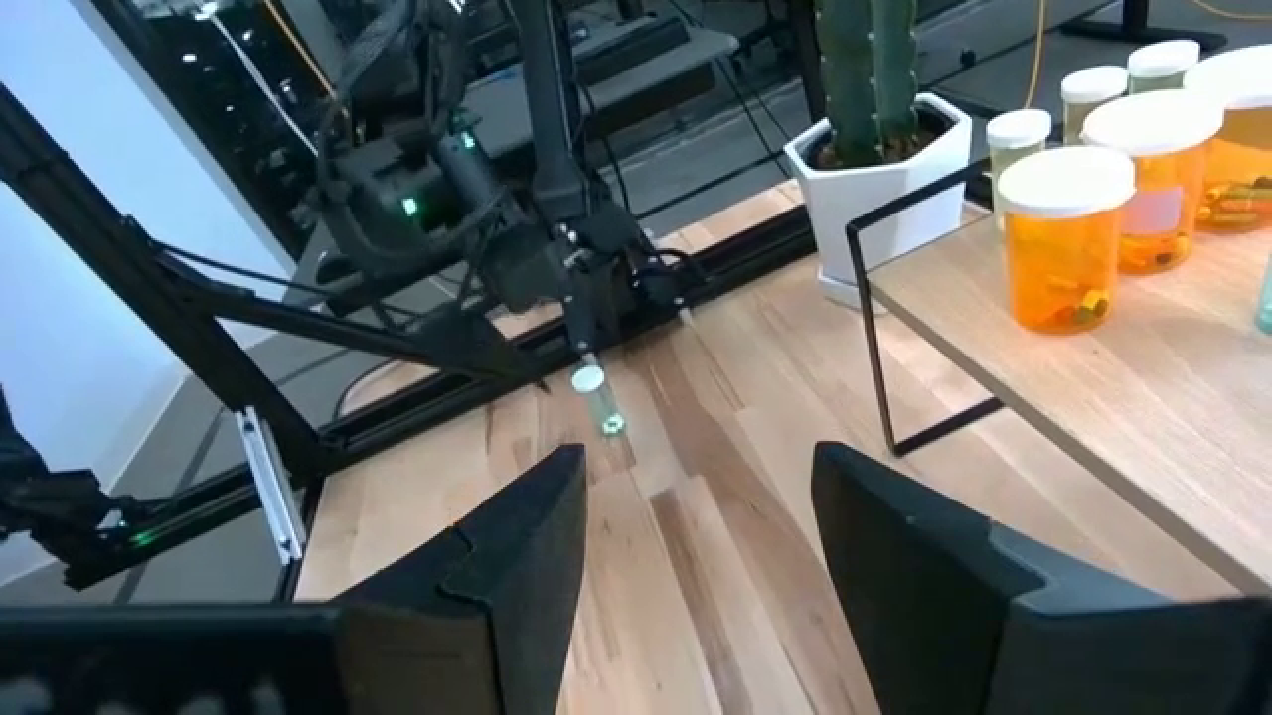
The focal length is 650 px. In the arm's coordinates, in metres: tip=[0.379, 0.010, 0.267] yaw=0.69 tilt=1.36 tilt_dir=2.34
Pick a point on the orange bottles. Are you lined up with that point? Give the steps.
Orange bottles: pixel (1060, 241)
Spot straight below the gripper: below the image
Gap right in the image ≈ 0.130 m
Gap up in the image ≈ 0.150 m
Image right, in the arm's axes = (cos(yaw), sin(yaw)) = (cos(0.69), sin(0.69)) = (0.771, 0.637)
Image up, in the arm's axes = (-sin(yaw), cos(yaw)) = (-0.637, 0.771)
Move = gap right × image right + gap up × image up = 0.130 × (0.771, 0.637) + 0.150 × (-0.637, 0.771) = (0.005, 0.198) m
New position = tip + move = (0.379, 0.010) + (0.005, 0.198) = (0.384, 0.208) m
Length of the move = √(0.005² + 0.198²) = 0.198 m
Lined up (within 0.02 m)? 0.198 ≥ 0.02, so no
